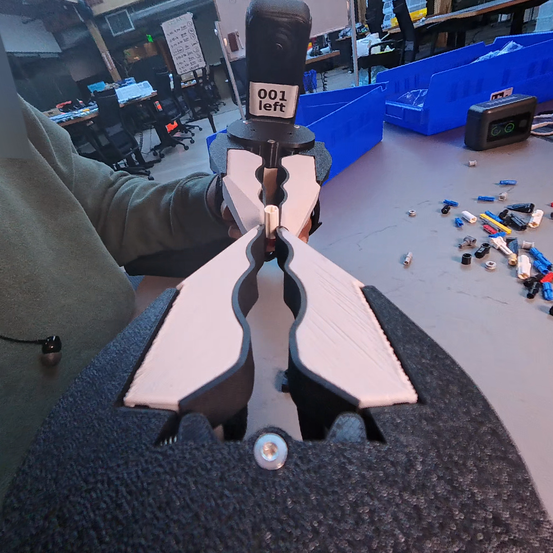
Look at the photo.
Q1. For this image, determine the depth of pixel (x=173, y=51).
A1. Looks like 2013 millimetres.

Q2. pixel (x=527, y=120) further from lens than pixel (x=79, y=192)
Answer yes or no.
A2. yes

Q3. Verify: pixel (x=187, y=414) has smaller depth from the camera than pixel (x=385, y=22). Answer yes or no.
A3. yes

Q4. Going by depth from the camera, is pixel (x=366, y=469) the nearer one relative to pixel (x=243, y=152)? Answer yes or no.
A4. yes

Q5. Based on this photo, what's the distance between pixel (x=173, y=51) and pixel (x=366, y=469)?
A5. Looks like 2661 millimetres.

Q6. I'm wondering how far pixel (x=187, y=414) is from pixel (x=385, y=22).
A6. Close to 6463 millimetres.

